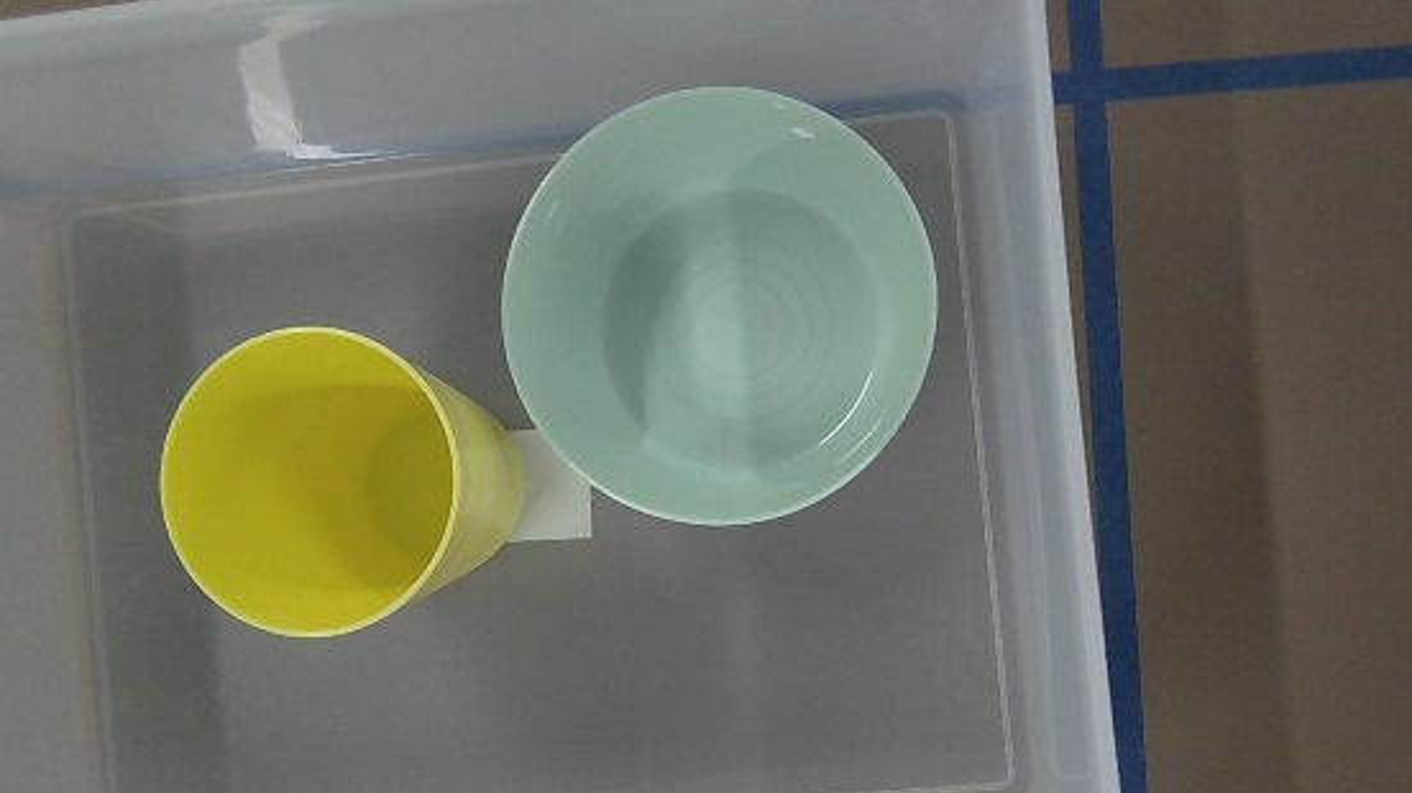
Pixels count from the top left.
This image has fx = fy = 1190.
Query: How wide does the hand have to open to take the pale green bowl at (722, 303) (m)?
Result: 0.120 m
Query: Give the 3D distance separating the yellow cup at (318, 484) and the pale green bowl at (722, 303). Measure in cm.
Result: 13.1 cm
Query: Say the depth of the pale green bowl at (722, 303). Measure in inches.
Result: 14.4 in
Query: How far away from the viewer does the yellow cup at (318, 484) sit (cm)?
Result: 35.1 cm
